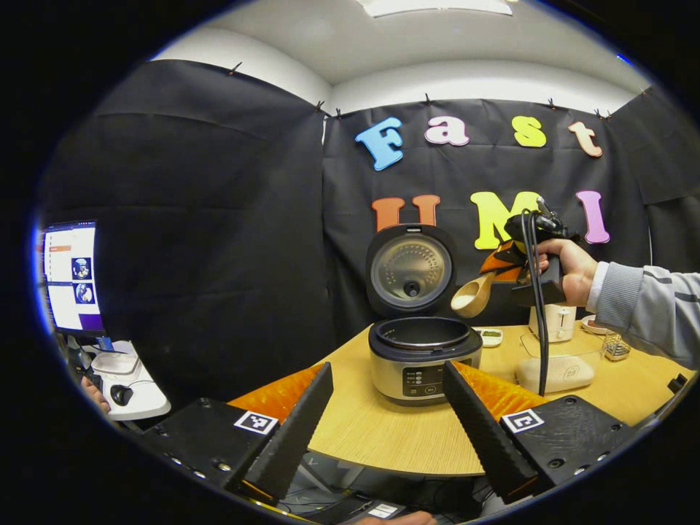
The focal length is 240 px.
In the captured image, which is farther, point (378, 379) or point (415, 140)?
point (415, 140)

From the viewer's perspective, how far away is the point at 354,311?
44.57 inches

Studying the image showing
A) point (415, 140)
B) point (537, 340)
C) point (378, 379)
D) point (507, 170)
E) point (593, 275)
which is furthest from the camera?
point (415, 140)

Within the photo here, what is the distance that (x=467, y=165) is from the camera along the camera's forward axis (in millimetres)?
912

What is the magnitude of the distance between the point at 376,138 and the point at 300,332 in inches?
45.79

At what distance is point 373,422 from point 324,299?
32.55 inches

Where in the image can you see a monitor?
(71,277)

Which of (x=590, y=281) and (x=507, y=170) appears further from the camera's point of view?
(x=507, y=170)

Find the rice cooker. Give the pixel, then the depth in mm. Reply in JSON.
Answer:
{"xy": [424, 359], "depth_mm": 331}

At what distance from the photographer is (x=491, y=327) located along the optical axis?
2.458 feet

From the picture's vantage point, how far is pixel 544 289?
0.203 meters

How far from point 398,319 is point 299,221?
0.725 m

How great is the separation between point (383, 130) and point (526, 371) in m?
1.331

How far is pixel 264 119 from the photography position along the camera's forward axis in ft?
2.785

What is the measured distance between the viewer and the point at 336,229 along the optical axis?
113.0 cm

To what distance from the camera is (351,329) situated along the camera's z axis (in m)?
1.138

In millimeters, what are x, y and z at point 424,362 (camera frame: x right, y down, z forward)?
(113, 186, 330)

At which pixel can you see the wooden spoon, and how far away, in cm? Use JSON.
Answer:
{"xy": [472, 297], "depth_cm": 39.6}

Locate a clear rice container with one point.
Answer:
[555,368]

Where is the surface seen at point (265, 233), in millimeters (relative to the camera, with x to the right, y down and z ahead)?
(-356, -133, 915)

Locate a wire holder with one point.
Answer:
(614, 346)

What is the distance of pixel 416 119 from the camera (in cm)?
100.4

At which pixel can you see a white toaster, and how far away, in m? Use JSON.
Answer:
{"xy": [555, 321], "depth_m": 0.476}
